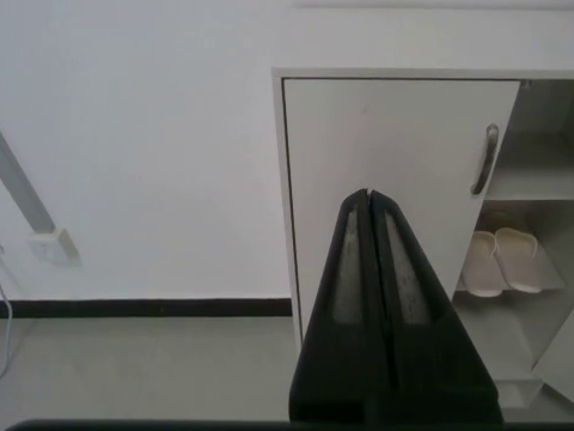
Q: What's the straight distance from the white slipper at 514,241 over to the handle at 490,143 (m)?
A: 0.433
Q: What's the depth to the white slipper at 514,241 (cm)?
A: 82.8
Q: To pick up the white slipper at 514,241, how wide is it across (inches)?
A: 3.1
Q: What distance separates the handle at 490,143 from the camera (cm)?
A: 46.5
